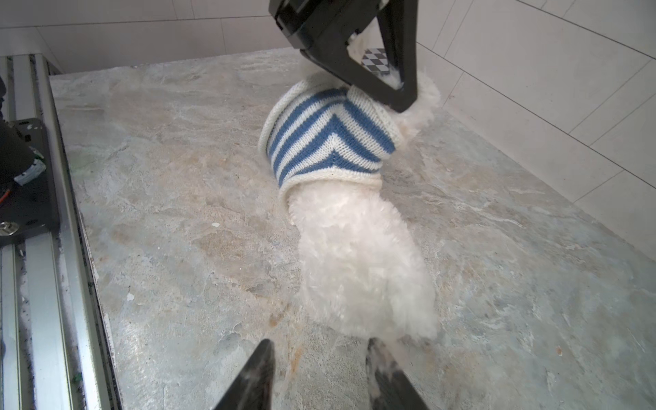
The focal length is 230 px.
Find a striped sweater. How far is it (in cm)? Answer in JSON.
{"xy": [329, 135], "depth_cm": 16.5}
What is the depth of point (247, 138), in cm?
39.6
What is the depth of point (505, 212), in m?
0.40
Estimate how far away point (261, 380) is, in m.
0.07
